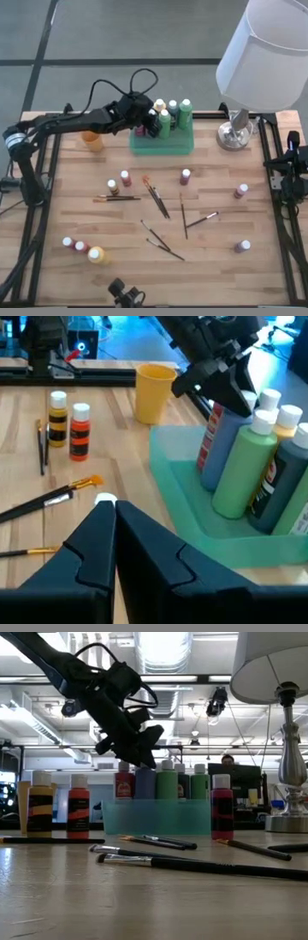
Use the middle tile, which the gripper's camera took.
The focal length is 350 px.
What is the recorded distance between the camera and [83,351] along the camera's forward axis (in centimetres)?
230.3

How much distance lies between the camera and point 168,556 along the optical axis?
7.2cm

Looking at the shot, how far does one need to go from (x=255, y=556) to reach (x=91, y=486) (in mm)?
250

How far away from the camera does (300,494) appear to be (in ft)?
1.47

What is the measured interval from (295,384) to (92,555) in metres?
3.60

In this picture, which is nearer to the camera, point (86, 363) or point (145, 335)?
point (86, 363)

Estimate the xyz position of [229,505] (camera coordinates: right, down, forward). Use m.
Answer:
(0.105, 0.050, 0.529)

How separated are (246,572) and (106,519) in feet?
1.36

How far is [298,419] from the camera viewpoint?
19.30 inches

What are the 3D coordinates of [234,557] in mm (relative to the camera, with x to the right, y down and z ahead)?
(93, 105, 445)

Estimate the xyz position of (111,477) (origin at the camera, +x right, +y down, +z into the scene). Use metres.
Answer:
(-0.072, 0.012, 0.568)

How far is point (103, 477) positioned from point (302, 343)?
341.0 centimetres

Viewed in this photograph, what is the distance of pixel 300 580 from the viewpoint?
47.3 centimetres

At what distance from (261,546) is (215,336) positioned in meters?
0.27

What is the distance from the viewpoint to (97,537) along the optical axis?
78 mm

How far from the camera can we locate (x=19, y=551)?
0.41 meters

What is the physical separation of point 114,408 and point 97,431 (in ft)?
0.36

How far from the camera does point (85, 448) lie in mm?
575

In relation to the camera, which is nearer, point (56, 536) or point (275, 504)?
point (56, 536)

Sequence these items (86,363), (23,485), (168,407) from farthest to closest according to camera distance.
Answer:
(86,363) → (168,407) → (23,485)

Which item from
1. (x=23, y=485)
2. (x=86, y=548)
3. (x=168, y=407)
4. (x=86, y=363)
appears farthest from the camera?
(x=86, y=363)

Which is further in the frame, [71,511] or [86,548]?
[71,511]

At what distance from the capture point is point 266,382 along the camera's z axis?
327.2 centimetres
